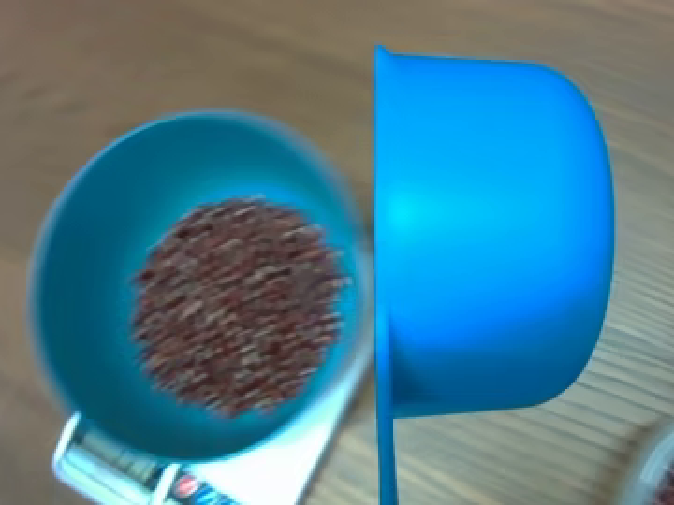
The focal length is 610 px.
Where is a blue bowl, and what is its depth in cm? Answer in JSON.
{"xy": [201, 158], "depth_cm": 32.1}
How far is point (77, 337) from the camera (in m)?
0.313
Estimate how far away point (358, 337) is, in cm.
33.2
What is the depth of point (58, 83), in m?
0.429
